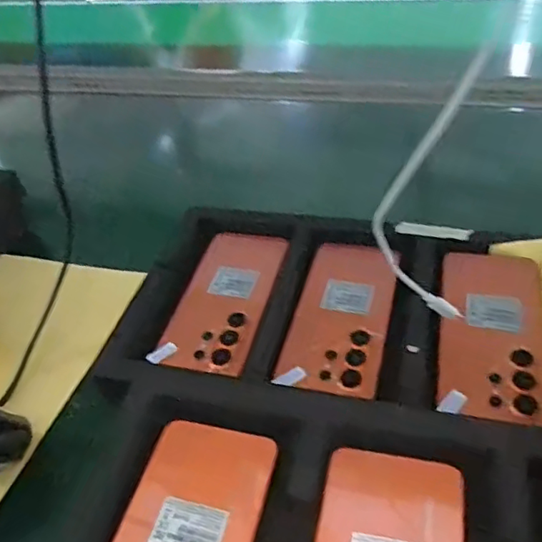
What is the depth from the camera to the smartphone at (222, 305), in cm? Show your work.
Opposite edges: (245, 234), (194, 370)
Actual span across the line of sight ≈ 13.1 cm
Span in pixels = √((245 - 194)² + (370 - 234)²) = 145 px
Focal length ≈ 550 px
Depth = focal length × actual span / span in pixels = 550 × 13.1 / 145 = 49.7 cm
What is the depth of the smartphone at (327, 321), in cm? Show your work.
Opposite edges: (353, 245), (325, 392)
Actual span across the line of sight ≈ 12.7 cm
Span in pixels = √((353 - 325)² + (392 - 245)²) = 150 px
Depth = focal length × actual span / span in pixels = 550 × 12.7 / 150 = 46.6 cm
